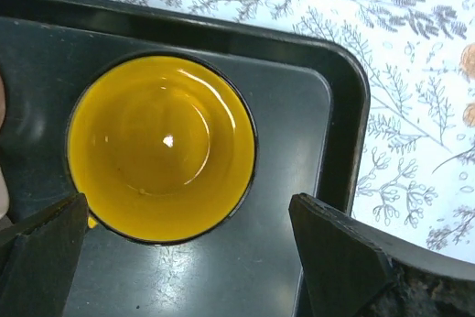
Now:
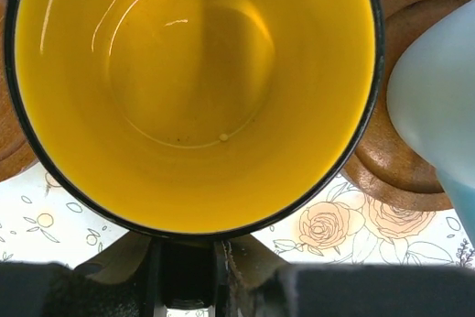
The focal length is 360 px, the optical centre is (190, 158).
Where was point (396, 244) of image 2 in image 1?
out of view
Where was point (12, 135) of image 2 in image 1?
out of view
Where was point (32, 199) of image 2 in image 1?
out of view
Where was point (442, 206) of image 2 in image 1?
out of view
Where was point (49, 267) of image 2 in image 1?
on the gripper
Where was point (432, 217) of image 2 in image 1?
out of view
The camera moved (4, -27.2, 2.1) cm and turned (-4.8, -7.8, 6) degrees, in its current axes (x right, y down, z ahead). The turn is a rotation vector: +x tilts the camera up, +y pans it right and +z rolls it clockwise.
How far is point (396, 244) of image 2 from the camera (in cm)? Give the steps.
Same point in image 1: out of view, so can't triangulate
Estimated depth ≈ 18.8 cm
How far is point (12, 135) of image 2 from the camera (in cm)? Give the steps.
Same point in image 1: out of view, so can't triangulate
Estimated depth ≈ 17.2 cm
